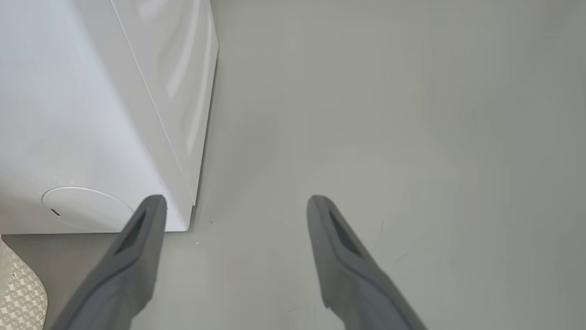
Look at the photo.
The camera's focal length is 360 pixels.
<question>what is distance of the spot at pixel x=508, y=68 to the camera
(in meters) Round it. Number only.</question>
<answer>0.61</answer>
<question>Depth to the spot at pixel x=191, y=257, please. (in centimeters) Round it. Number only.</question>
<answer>42</answer>
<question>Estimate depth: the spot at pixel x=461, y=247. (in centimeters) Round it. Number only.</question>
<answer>43</answer>
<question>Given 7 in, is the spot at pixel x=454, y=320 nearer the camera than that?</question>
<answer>no</answer>
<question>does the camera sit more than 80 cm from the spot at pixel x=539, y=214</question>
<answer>no</answer>
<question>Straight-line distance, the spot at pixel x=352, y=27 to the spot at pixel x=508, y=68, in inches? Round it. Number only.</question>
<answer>10</answer>
